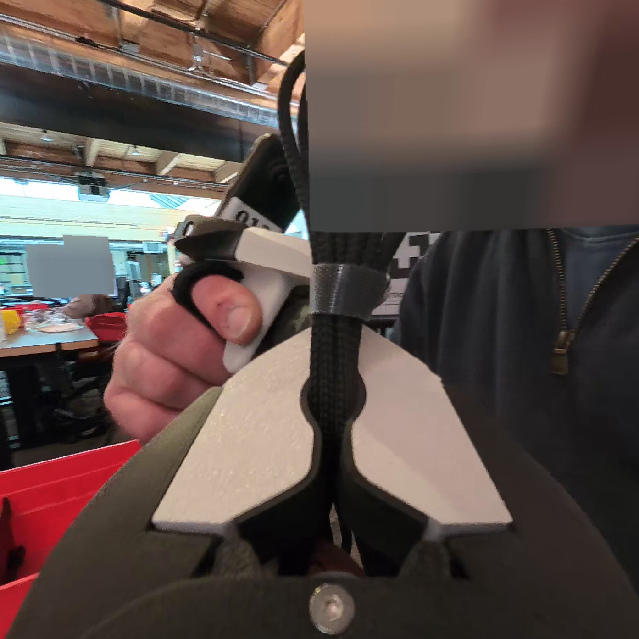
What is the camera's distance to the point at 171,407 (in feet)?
0.59

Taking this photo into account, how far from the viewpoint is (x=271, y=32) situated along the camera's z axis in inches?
150.71

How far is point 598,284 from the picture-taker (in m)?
0.23

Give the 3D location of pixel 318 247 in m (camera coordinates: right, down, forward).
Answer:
(0.000, -0.017, 0.096)

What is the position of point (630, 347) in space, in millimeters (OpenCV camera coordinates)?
(176, 17, 200)

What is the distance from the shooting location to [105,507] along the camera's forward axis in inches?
2.54

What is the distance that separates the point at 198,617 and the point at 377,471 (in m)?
0.04

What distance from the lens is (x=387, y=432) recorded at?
7.8cm

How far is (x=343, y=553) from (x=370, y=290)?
72 millimetres

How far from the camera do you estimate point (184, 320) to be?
0.554 ft

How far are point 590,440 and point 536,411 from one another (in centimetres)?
3.8

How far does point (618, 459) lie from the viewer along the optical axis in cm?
19.2

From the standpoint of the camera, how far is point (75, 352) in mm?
1543

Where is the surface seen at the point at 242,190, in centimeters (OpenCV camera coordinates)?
(-4.8, -7.9, 24.3)

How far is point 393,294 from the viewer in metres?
0.73
